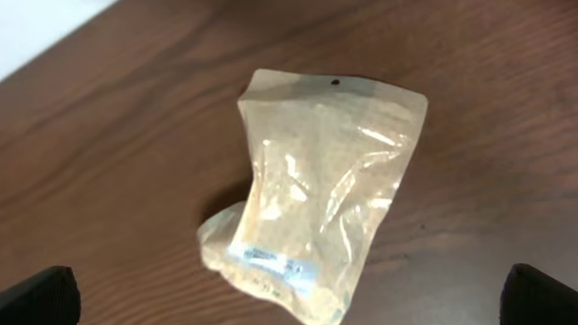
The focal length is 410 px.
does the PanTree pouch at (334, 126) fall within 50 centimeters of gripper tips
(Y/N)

Y

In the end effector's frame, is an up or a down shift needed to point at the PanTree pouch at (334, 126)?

down

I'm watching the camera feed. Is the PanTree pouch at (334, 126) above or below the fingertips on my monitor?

above

